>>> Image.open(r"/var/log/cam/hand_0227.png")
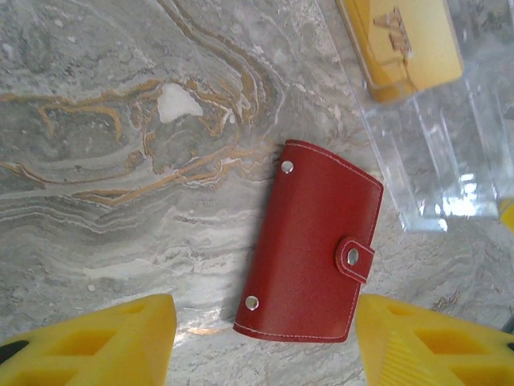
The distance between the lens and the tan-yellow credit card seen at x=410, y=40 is 18.5 centimetres.
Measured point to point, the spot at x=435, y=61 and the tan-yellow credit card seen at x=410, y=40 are 1.9 centimetres apart.
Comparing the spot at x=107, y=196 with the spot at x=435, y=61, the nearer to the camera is the spot at x=107, y=196.
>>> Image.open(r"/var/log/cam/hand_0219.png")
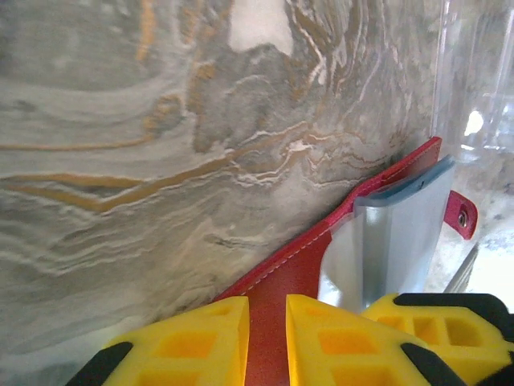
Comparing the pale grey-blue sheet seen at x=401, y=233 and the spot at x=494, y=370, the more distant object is the pale grey-blue sheet seen at x=401, y=233.
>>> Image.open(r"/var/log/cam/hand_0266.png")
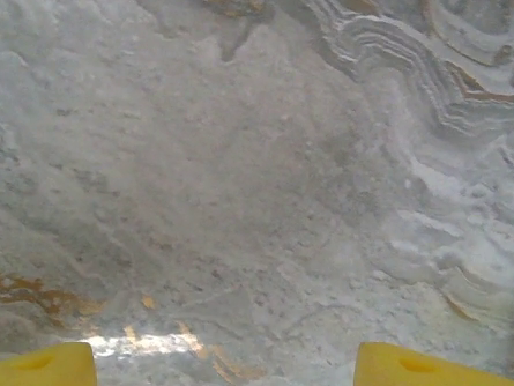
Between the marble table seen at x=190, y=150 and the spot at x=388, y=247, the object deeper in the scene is the spot at x=388, y=247.
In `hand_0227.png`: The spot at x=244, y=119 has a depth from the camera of 16.9 centimetres.
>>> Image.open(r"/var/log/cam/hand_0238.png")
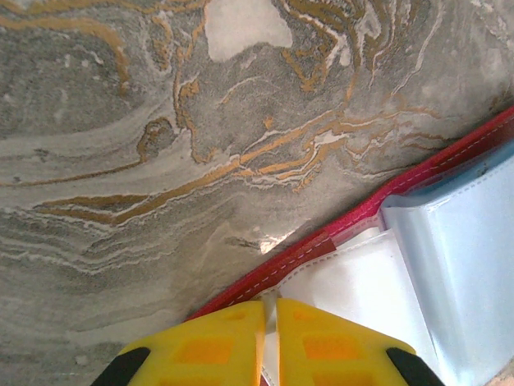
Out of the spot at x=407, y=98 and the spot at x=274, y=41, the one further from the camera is the spot at x=407, y=98.
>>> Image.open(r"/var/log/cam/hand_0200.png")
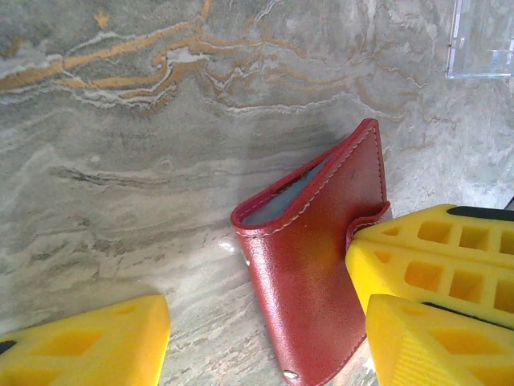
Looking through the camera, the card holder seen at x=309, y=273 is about 10.9 centimetres away.
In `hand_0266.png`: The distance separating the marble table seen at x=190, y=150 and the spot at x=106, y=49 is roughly 2.9 centimetres.
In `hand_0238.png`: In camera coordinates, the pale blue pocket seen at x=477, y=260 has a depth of 10.4 centimetres.
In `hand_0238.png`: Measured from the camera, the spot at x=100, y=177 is 7.0 centimetres away.
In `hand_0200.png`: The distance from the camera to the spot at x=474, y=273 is 9.3 centimetres.
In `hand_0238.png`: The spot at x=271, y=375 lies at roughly 10.0 centimetres from the camera.
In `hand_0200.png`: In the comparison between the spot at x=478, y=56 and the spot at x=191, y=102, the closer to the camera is the spot at x=191, y=102.
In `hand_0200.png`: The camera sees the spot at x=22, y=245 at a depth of 6.5 centimetres.
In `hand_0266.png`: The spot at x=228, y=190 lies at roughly 11.6 centimetres from the camera.
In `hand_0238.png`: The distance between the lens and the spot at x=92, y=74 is 6.5 centimetres.
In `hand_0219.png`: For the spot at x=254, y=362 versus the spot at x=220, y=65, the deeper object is the spot at x=254, y=362.
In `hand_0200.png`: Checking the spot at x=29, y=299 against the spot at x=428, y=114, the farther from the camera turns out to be the spot at x=428, y=114.
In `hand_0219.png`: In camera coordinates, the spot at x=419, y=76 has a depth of 15.1 centimetres.
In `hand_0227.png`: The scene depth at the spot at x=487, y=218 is 31.2 centimetres.
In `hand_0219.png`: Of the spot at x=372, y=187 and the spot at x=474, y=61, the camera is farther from the spot at x=474, y=61.
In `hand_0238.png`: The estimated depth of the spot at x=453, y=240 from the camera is 9.8 centimetres.
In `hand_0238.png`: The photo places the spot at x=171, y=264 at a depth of 8.1 centimetres.
